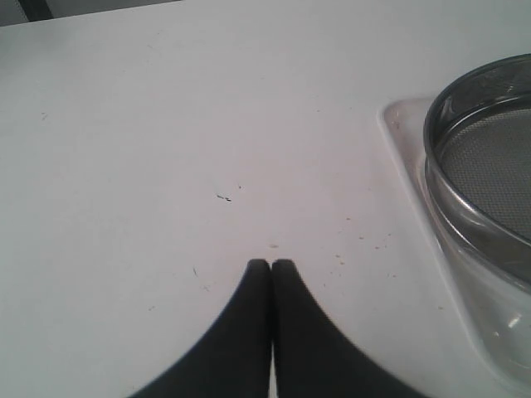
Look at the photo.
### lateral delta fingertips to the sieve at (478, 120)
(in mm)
Measured left/right from the fingertips, the sieve sits 172 millimeters to the right.

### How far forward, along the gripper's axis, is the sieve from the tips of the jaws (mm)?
Depth-wise, along the approach, the sieve lies in front of the fingers by 230 millimeters.

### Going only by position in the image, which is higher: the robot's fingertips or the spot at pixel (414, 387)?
In the image, the robot's fingertips appear higher than the spot at pixel (414, 387).

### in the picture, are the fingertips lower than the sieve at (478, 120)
Yes.

